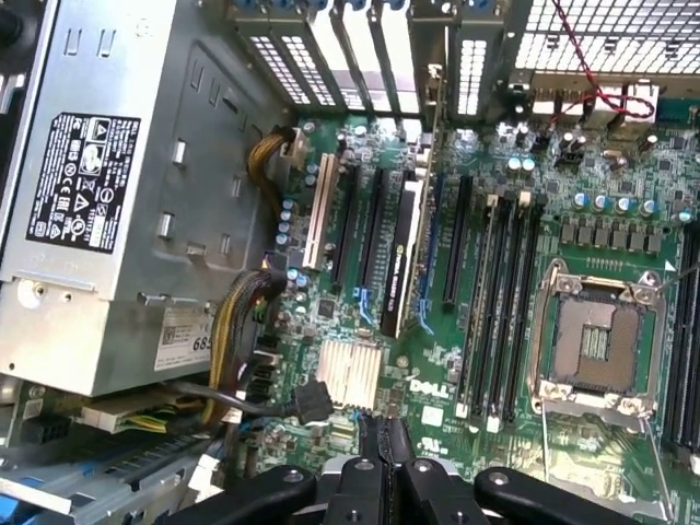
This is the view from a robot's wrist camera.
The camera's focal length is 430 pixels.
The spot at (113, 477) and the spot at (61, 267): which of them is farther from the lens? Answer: the spot at (113, 477)
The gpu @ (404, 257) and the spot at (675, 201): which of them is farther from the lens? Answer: the spot at (675, 201)
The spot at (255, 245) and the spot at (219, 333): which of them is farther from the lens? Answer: the spot at (255, 245)
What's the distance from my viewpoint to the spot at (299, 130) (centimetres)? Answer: around 31.6 centimetres
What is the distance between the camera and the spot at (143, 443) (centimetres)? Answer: around 29.4 centimetres
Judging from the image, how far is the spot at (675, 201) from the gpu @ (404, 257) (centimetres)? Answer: around 19.0 centimetres
